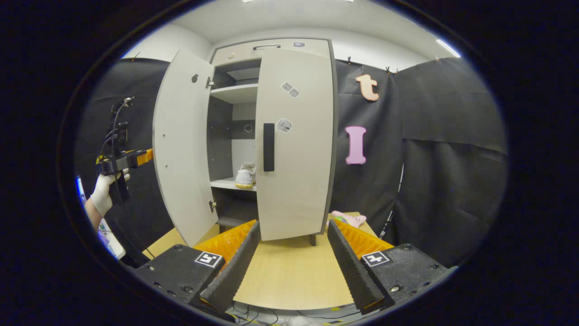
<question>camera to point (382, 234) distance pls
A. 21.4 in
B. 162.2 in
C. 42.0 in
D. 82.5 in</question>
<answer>C</answer>
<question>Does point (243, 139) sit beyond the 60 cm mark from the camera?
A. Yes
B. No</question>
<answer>A</answer>
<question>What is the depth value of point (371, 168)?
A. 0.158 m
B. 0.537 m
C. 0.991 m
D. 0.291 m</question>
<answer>C</answer>
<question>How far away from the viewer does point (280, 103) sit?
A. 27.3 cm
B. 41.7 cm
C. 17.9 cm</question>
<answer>B</answer>
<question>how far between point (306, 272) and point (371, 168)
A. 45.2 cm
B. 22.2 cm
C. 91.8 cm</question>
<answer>C</answer>
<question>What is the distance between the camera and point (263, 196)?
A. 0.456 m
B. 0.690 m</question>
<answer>A</answer>
